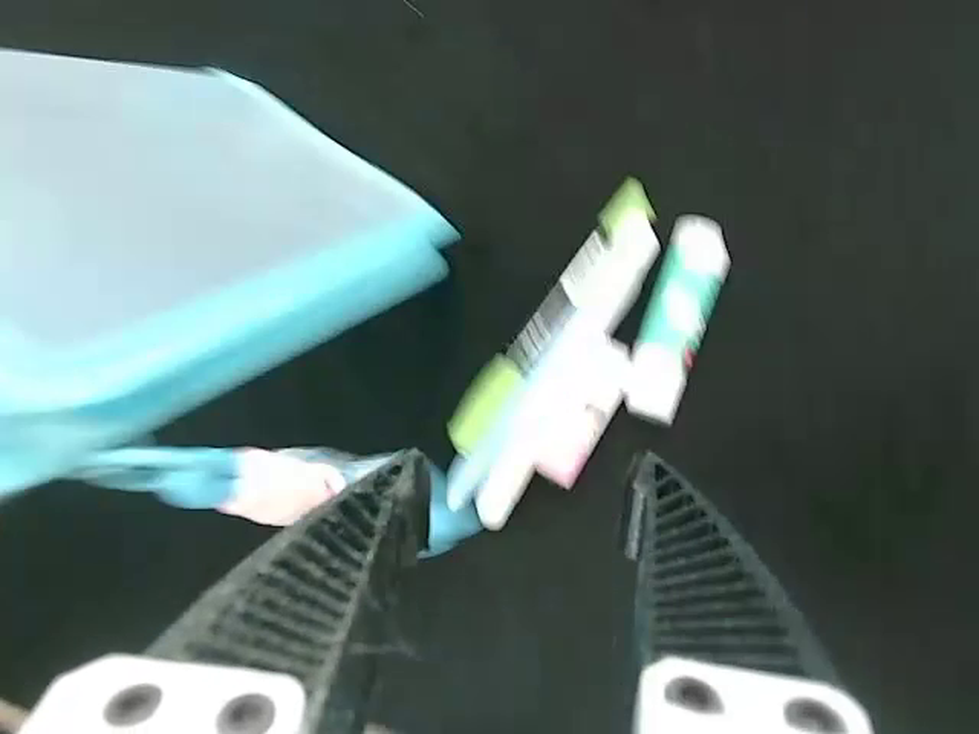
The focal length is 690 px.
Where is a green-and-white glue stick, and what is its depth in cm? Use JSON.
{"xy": [695, 260], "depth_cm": 30.4}
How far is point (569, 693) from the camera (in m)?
0.296
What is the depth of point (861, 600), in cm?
30.7
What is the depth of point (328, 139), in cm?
29.9
